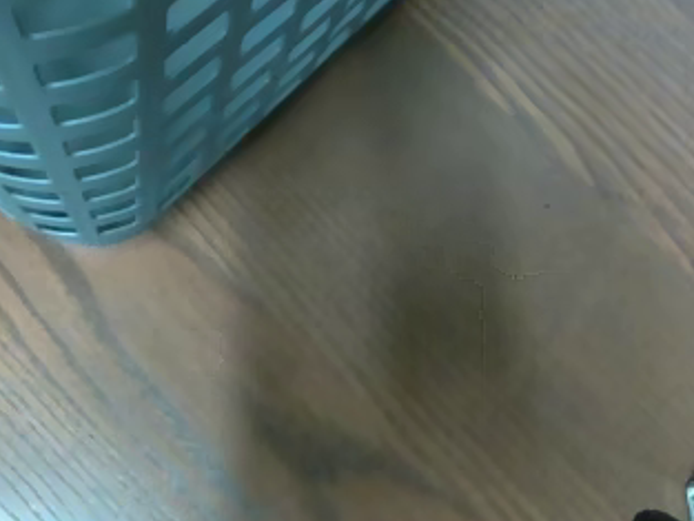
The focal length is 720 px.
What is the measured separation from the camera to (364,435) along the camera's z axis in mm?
340

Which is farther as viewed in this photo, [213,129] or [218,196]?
[218,196]

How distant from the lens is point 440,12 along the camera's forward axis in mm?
431

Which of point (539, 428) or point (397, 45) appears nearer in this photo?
point (539, 428)

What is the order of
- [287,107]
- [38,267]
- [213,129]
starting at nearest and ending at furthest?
1. [213,129]
2. [38,267]
3. [287,107]

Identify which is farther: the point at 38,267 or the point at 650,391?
the point at 650,391

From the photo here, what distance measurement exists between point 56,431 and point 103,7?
215 millimetres

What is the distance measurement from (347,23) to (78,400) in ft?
0.696

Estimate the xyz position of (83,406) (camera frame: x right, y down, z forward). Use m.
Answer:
(-0.121, 0.067, 0.315)

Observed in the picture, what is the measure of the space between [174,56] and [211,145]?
0.377 ft

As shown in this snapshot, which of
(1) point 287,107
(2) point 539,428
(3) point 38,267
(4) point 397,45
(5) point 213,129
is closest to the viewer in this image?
(5) point 213,129

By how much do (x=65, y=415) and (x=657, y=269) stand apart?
0.314m

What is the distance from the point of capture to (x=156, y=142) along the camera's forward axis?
246 millimetres

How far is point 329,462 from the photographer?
33.2 cm

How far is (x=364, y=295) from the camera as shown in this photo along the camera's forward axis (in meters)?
0.363

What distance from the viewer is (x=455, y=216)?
1.280 feet

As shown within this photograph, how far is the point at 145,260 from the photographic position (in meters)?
0.344

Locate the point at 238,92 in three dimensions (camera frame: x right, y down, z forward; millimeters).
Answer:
(-43, -65, 281)

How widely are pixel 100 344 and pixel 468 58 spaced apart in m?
0.258

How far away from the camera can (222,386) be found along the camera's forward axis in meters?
0.333

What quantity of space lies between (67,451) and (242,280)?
0.376ft

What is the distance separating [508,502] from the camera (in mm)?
344

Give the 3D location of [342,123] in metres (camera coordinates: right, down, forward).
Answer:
(-0.004, -0.073, 0.393)
